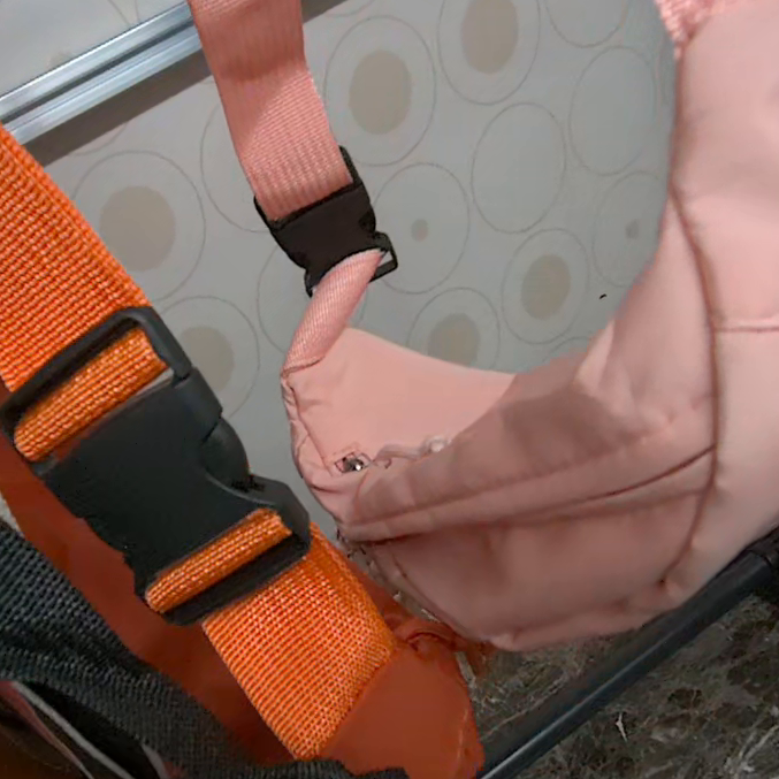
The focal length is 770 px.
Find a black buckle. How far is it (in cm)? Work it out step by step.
Location: (150, 475)
Opposite edges: (89, 524), (225, 421)
Apparent size = √((225 − 89)² + (524 − 421)²) = 171 px
Actual size ≈ 3.5 cm
Distance = focal length × actual size ÷ apparent size = 770 × 3.5 ÷ 171 = 15.8 cm
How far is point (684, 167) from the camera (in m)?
0.128
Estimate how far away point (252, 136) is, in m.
0.290
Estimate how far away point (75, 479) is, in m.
0.154
